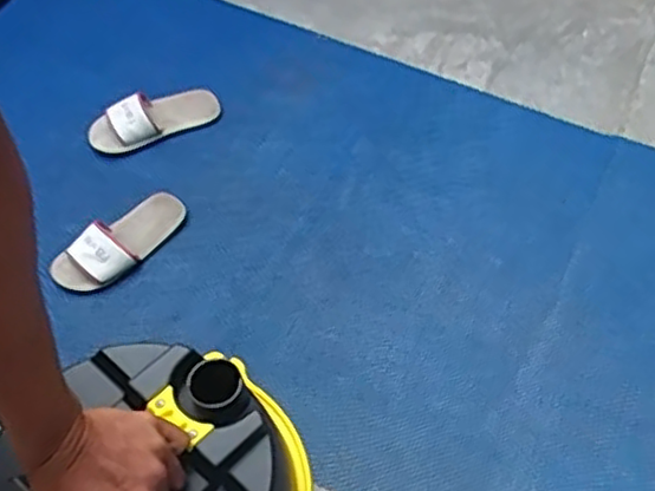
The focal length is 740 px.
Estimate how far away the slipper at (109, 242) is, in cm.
132.1
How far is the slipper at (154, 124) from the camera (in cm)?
145.7
